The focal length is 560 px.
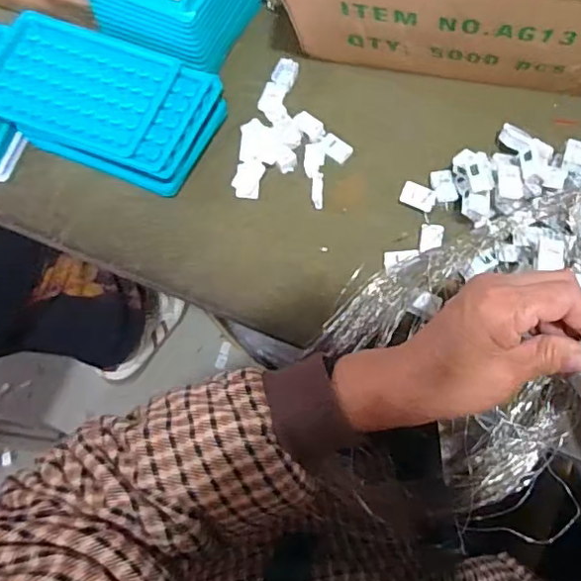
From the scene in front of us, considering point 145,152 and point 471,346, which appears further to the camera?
point 145,152

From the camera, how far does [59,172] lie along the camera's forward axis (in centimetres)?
49.8

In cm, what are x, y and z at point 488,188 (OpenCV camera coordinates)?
(14.6, -7.5, 39.4)

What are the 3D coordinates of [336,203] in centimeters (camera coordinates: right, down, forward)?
(4.0, -7.0, 45.6)

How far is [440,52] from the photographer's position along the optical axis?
44.2cm

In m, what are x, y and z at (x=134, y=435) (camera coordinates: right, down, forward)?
(-0.082, 0.081, 0.325)

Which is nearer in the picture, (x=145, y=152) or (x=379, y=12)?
(x=379, y=12)

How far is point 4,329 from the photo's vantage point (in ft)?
2.408

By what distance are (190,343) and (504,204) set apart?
2.828 feet

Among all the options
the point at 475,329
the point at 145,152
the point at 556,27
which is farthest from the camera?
the point at 145,152

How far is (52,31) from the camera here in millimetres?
489

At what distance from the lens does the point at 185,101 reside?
1.542ft

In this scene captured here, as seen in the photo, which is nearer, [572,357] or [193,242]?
[572,357]

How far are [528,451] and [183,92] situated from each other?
0.378 meters

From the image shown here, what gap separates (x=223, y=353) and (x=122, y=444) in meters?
0.841

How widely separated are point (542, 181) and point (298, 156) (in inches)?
7.70

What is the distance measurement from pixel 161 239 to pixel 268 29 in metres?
0.226

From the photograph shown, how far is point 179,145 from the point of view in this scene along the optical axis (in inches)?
18.16

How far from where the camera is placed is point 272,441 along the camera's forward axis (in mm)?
307

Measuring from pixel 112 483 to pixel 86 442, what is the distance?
0.105 ft

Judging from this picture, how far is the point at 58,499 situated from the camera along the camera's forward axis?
1.040 feet

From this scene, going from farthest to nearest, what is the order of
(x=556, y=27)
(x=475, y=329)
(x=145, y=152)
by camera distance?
(x=145, y=152) → (x=556, y=27) → (x=475, y=329)

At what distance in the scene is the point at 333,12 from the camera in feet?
1.375
